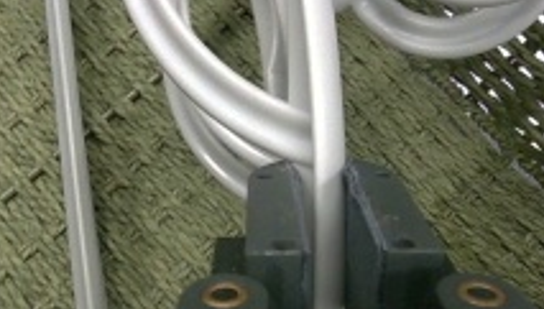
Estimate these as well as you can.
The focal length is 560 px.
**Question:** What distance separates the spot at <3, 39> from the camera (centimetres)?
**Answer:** about 23.6 cm

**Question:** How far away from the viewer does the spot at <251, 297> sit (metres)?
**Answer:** about 0.064 m

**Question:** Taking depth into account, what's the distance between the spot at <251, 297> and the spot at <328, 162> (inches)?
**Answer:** about 1.1 in

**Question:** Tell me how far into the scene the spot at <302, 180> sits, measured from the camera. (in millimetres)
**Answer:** about 86 mm

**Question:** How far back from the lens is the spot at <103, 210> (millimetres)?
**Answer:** about 219 mm

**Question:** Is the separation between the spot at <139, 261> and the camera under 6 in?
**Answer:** no

